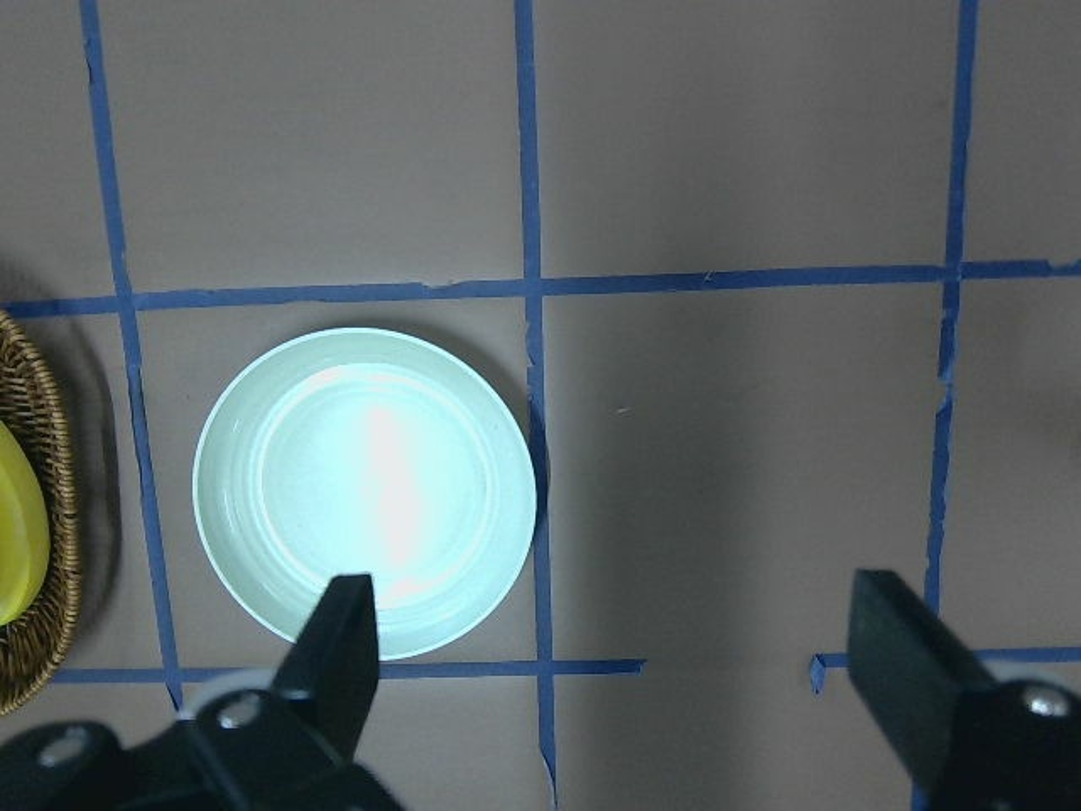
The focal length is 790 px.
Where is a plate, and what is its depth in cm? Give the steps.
Location: (358, 451)
Edge pixels: (197, 457), (533, 523)
Size in pixels = √((533 − 197)² + (523 − 457)²) = 342 px
True size ≈ 19.8 cm
Distance from the camera = focal length × true size / size in pixels = 790 × 19.8 / 342 = 45.7 cm
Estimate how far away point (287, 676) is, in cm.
11.1
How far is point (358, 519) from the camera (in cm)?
47.3
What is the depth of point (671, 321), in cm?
45.2
